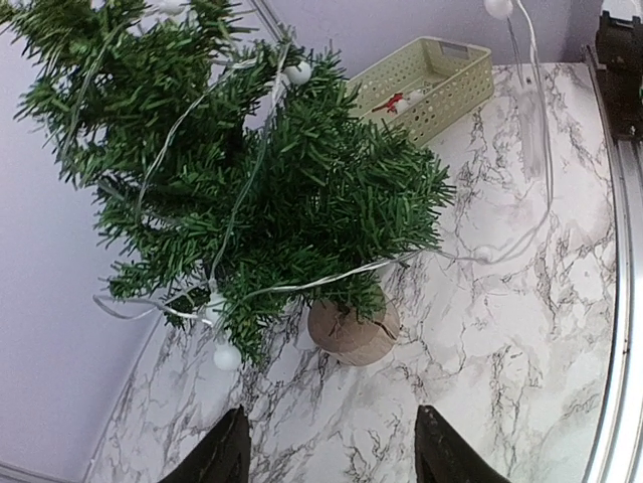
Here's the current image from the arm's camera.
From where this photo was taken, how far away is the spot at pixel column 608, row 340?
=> Approximately 9.7in
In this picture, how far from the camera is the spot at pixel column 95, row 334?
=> Approximately 21.1in
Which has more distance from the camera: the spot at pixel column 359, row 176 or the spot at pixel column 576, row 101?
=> The spot at pixel column 576, row 101
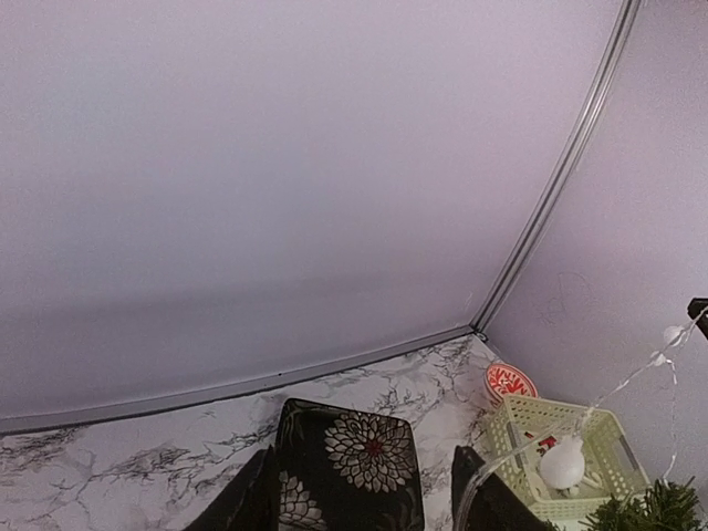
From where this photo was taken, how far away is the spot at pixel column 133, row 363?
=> Approximately 15.8in
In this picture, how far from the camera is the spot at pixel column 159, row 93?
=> Approximately 10.3in
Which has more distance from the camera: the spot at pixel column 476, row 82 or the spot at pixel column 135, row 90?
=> The spot at pixel column 476, row 82
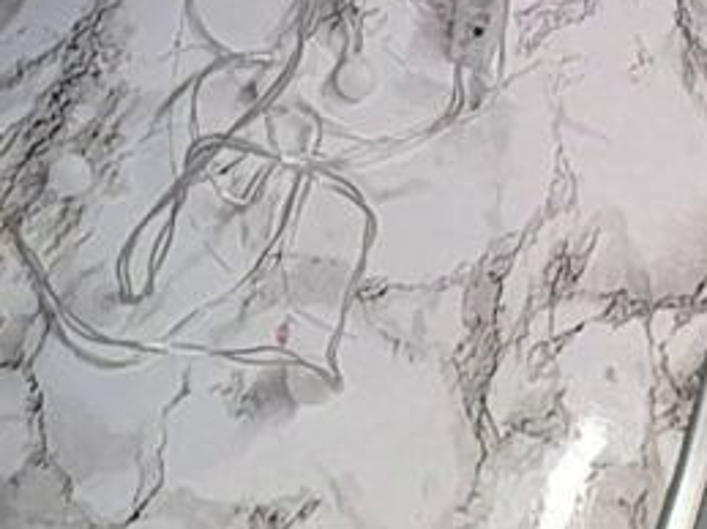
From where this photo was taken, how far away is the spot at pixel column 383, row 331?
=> Approximately 12.3in
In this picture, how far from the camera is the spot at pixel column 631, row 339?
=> Approximately 13.3in
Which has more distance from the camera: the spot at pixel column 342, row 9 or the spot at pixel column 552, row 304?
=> The spot at pixel column 342, row 9
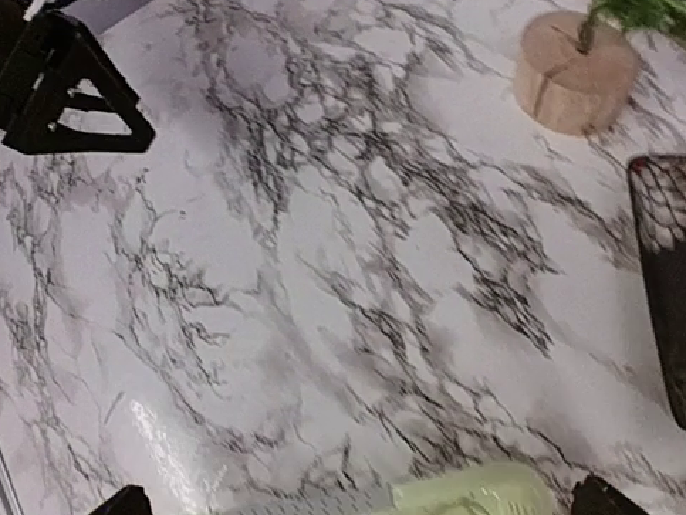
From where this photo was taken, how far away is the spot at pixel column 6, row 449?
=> Approximately 12.1in
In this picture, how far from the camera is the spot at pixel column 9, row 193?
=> Approximately 16.3in
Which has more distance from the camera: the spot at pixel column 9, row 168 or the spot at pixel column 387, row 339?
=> The spot at pixel column 9, row 168
